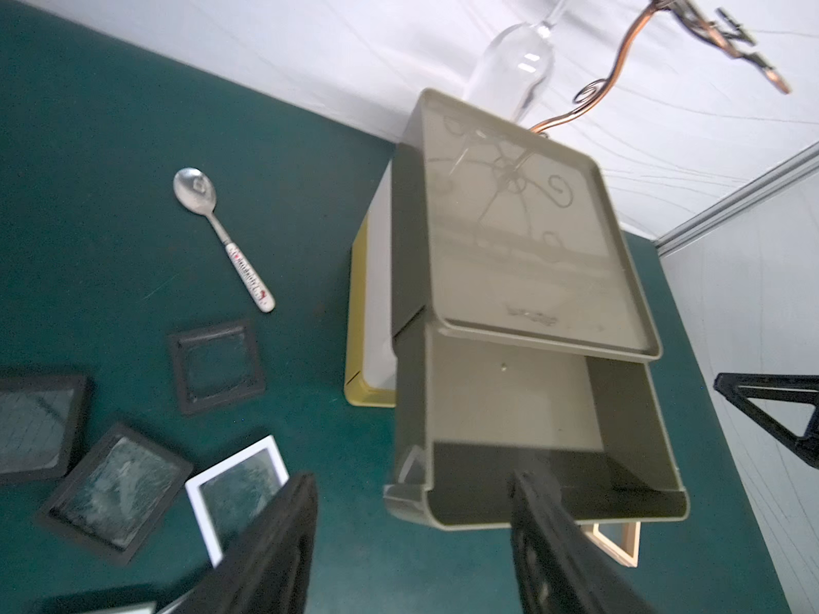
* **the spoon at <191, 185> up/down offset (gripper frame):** 2.3 centimetres up
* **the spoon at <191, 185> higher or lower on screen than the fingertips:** Higher
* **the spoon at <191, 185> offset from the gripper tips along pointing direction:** 32.3 centimetres
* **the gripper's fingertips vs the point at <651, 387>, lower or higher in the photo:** Lower
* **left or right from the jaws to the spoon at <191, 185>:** Left
